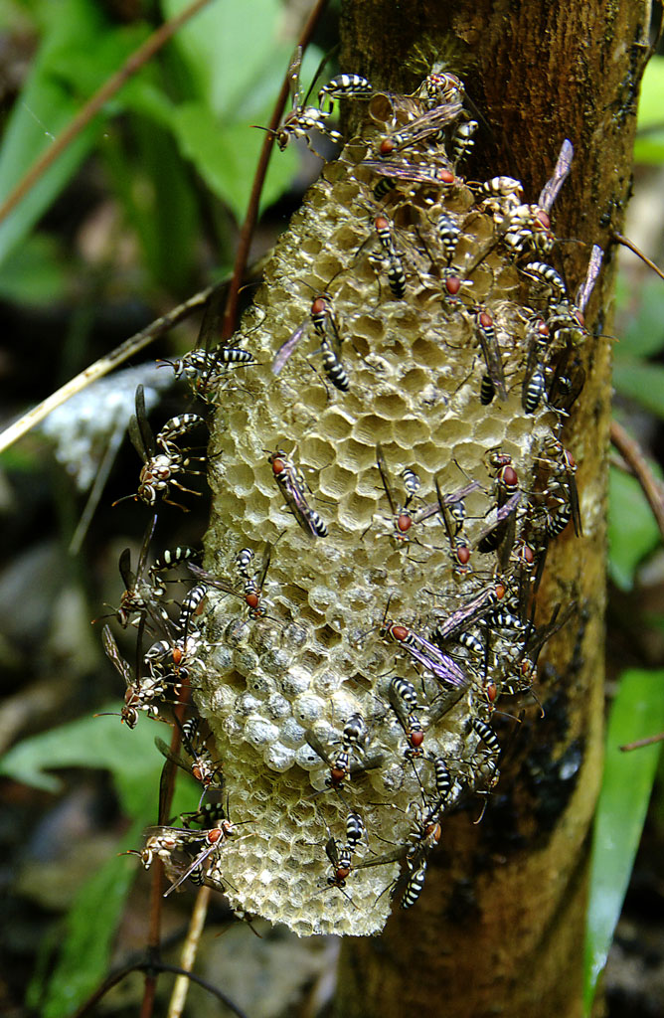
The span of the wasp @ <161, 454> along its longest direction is 0.019 m.
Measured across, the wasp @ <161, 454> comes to 0.010 m.
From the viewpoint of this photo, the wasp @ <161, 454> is 0.212 m away.
